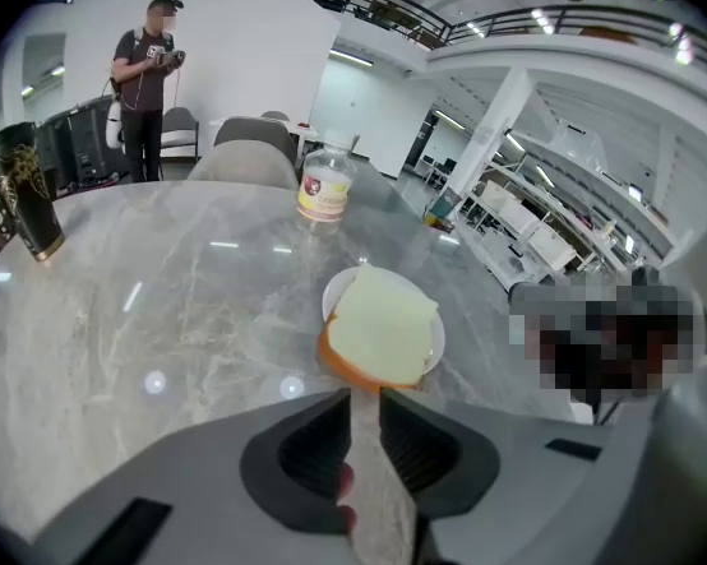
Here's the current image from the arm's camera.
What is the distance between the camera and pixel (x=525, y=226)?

50.0 inches

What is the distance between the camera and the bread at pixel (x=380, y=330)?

6.9 inches

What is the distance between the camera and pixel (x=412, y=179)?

208.7 inches

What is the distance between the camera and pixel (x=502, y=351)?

9.7 inches

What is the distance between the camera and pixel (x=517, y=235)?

52.7 inches

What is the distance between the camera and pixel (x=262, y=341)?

6.3 inches

